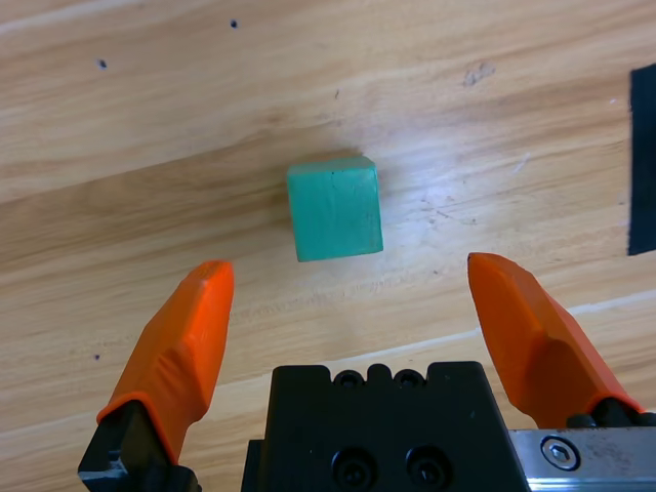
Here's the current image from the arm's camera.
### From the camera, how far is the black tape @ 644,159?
Somewhere near 8.6 inches.

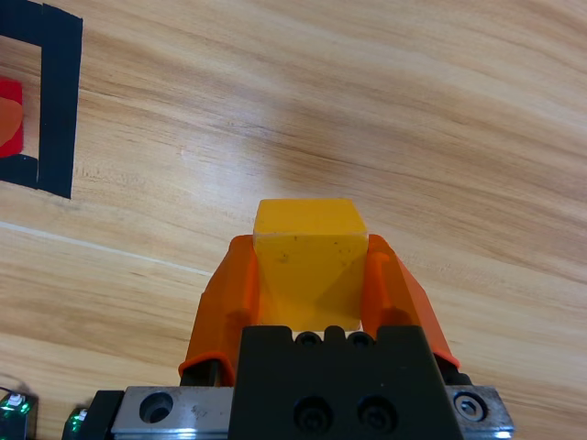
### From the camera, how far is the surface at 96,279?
Somewhere near 9.6 inches.

